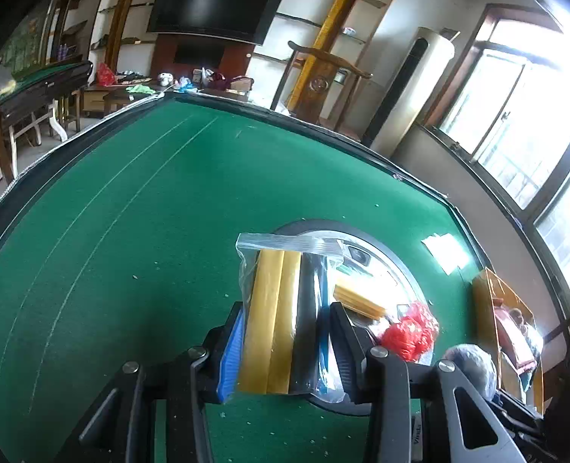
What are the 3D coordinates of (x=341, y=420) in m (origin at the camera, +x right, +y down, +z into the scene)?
(0.043, 0.141, 0.131)

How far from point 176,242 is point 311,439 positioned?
0.196 meters

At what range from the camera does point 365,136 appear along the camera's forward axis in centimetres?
187.1

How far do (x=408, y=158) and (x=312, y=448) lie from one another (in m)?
2.179

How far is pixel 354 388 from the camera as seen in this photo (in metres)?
0.064

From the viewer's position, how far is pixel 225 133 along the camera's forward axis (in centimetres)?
37.8

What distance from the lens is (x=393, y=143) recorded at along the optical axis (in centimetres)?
181.6

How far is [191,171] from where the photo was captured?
0.274m

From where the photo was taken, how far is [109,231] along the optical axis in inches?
6.88

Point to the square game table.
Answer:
(139, 218)

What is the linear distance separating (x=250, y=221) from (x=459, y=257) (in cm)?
41.9

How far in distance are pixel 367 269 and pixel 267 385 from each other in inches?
7.80

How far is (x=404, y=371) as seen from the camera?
61 mm

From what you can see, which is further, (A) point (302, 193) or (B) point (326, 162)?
(B) point (326, 162)

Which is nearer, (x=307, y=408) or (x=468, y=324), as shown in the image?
(x=307, y=408)

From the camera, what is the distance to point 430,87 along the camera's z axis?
1.428 metres

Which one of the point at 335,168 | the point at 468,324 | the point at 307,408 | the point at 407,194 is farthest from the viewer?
the point at 407,194

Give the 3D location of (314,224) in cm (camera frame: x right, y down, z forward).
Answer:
(3.5, -0.8, 27.8)
